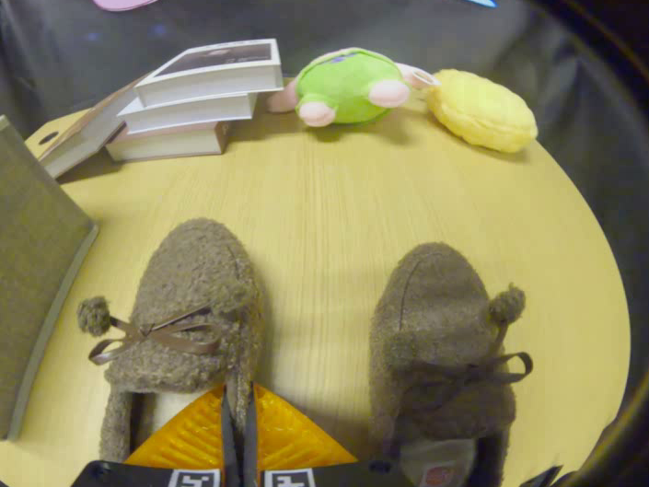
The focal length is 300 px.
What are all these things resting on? They are on a light, wood-grained tabletop with a rounded edge.
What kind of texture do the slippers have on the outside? Fuzzy and nubby, like wool
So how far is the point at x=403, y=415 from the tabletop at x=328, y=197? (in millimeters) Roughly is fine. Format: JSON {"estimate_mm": 216}
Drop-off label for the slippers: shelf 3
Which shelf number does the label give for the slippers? Shelf 3
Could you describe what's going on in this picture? A pair of brown slippers with bows sits in front of a gripper with orange fingers. Behind them are a small stack of books, a green and pink plush toy and a fuzzy yellow object. A grey, fabric-like panel stands at the left edge.
